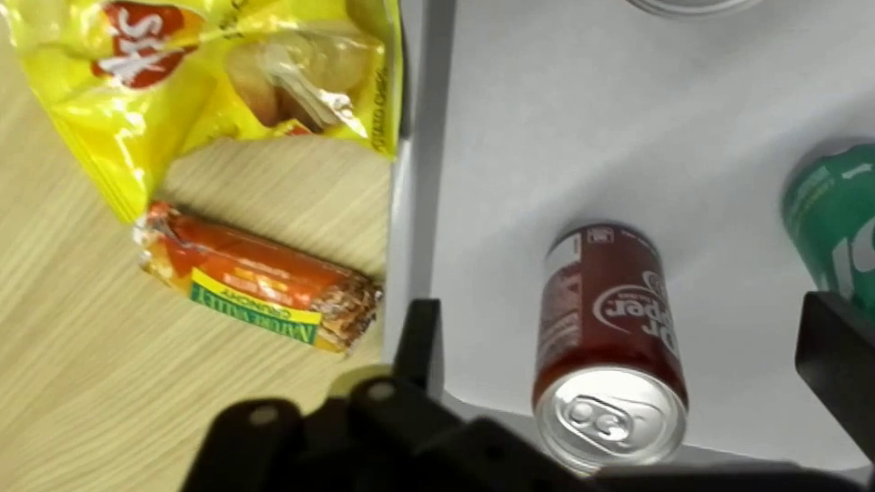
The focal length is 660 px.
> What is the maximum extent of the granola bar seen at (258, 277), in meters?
approximately 0.124 m
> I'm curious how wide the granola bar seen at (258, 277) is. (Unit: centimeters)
approximately 4.4 cm
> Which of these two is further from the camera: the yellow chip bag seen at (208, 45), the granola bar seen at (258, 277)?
the granola bar
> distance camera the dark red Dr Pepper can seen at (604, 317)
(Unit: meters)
approximately 0.247 m
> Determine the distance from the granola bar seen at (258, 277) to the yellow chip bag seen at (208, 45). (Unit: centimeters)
approximately 11.7 cm
